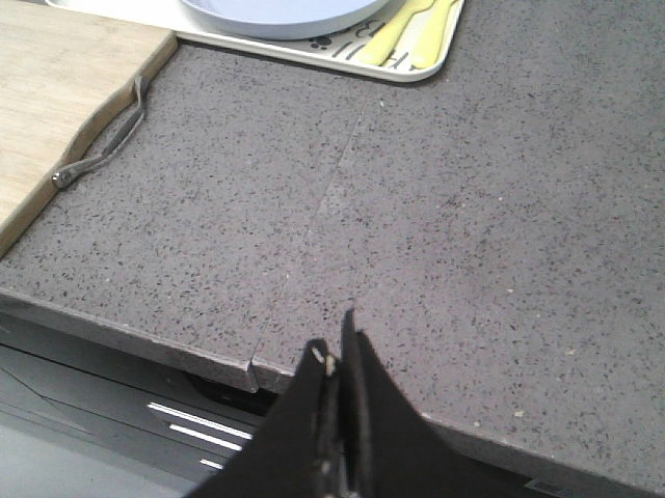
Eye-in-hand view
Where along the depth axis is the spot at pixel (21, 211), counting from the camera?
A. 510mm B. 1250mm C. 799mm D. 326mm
D

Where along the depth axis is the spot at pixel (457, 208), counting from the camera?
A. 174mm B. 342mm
B

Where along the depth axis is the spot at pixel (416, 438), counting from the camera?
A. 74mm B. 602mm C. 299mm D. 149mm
A

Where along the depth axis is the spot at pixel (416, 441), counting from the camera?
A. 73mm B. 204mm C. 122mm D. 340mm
A

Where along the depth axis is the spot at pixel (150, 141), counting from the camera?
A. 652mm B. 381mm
B

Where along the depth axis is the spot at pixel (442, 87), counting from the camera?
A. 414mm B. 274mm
A

